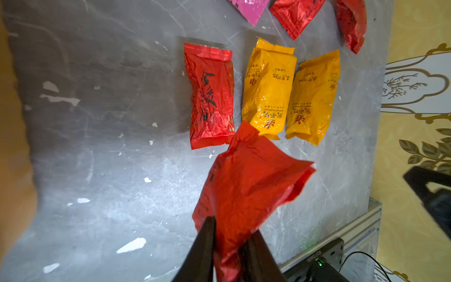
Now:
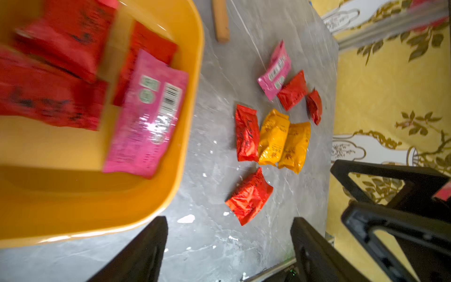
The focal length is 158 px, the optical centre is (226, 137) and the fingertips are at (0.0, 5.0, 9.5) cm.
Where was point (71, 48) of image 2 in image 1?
out of view
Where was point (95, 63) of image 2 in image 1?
out of view
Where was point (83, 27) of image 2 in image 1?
out of view
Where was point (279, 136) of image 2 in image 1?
[275, 90]
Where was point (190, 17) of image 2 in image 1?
out of view
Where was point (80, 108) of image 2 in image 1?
out of view
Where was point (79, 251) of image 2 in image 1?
out of view
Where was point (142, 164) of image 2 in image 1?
out of view
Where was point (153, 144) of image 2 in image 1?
out of view
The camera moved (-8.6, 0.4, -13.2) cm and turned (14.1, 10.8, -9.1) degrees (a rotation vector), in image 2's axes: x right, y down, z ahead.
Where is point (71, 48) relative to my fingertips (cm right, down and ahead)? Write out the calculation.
Match in image 1: out of view, so can't triangulate
Depth by eye ≈ 14.4 cm
Right of the camera ≈ -14.2 cm
Down from the camera ≈ -7.6 cm
Offset = (right, down, depth) − fingertips = (-14.2, -7.6, 14.4) − (0.0, 5.0, 9.5) = (-14.2, -12.6, 4.9) cm
Would closing now pinch that exact spot? no
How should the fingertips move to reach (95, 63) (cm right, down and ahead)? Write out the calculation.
Match in image 1: out of view, so can't triangulate
Depth by eye ≈ 15.7 cm
Right of the camera ≈ -13.1 cm
Down from the camera ≈ -6.8 cm
Offset = (right, down, depth) − fingertips = (-13.1, -6.8, 15.7) − (0.0, 5.0, 9.5) = (-13.1, -11.8, 6.2) cm
Would closing now pinch that exact spot? no
